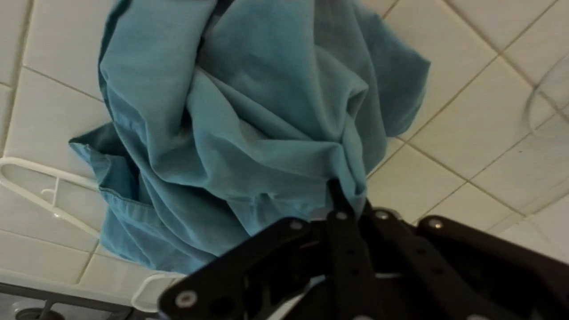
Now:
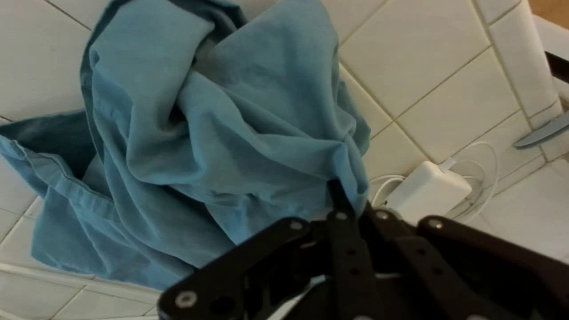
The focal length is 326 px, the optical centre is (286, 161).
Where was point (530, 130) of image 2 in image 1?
out of view
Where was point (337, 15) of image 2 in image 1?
out of view
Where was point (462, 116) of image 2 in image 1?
out of view
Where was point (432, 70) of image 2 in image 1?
out of view
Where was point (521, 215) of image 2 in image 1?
out of view
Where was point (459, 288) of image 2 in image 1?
on the gripper
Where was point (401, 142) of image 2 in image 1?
out of view
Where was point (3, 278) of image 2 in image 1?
hidden
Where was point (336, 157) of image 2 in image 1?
moved
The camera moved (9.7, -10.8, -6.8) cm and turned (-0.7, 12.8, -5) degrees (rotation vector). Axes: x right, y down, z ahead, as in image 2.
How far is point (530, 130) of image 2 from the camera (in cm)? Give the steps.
In image 1: out of view, so can't triangulate
Estimated depth ≈ 41.4 cm
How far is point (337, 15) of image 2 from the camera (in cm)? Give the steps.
In image 1: out of view, so can't triangulate
Estimated depth ≈ 26.8 cm
